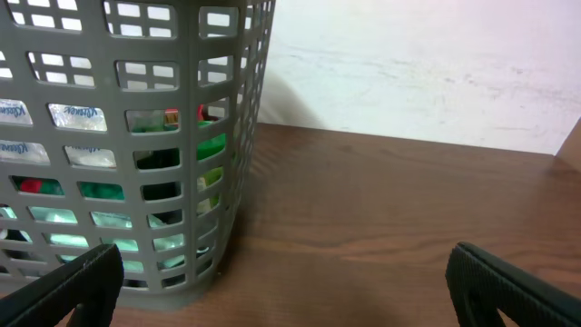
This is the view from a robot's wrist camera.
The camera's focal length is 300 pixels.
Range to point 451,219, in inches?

15.9 inches

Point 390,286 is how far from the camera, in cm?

29.8 centimeters

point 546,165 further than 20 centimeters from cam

yep

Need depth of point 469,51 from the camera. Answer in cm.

53.4 centimeters

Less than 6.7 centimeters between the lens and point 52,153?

nope

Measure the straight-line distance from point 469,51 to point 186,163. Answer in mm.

575 millimeters

